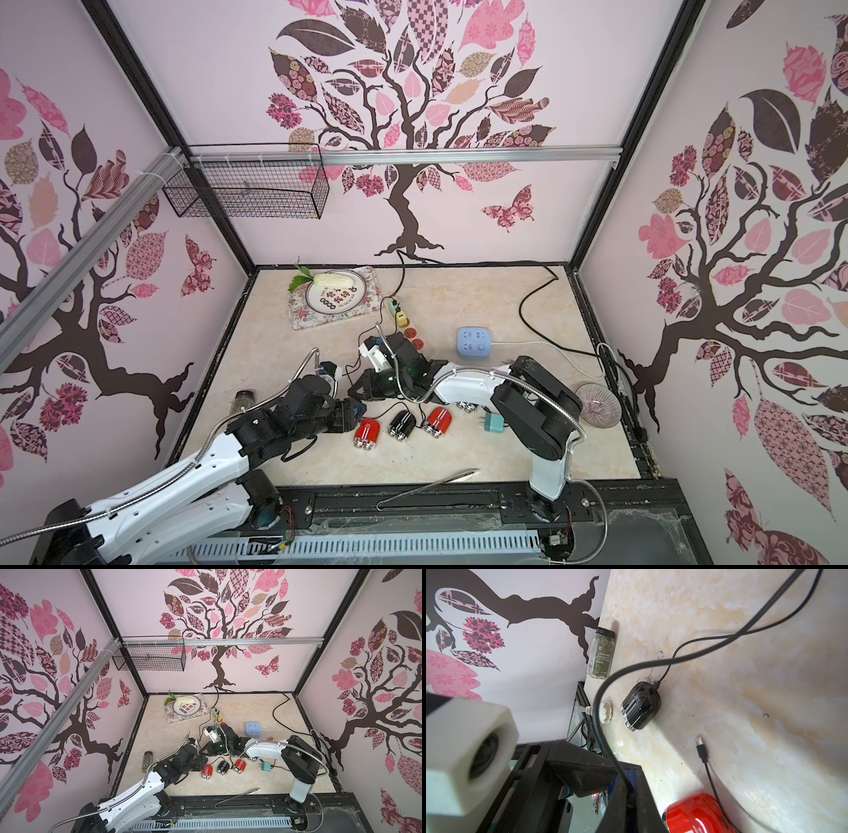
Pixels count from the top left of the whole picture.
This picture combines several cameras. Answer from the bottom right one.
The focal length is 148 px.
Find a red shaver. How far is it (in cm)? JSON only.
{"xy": [696, 813], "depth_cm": 14.0}
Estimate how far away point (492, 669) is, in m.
0.430
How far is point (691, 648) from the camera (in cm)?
18.5
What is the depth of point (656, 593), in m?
0.242
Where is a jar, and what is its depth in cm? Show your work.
Location: (601, 656)
Opposite edges: (590, 652), (613, 656)
Size in the image = √((613 − 590)² + (656 − 652)²) = 23 px
Physical size ≈ 5.3 cm
Depth = focal length × physical size ÷ size in the image = 148 × 5.3 ÷ 23 = 34.1 cm
